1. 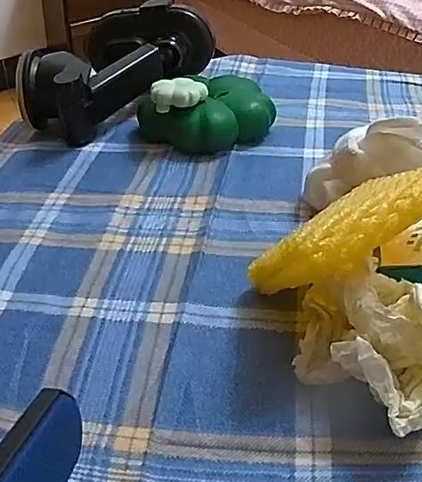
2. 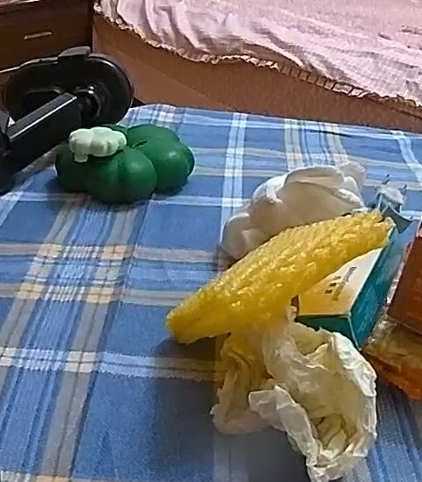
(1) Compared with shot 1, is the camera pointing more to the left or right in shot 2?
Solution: Right
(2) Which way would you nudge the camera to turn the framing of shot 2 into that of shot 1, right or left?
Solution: Left
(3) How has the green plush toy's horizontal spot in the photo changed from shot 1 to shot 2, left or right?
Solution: Left
